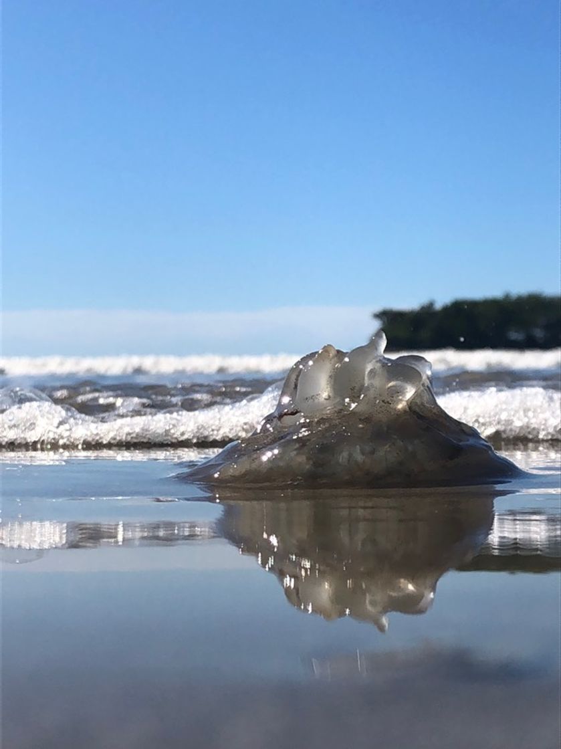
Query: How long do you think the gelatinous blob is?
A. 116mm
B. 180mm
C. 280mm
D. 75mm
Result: B.
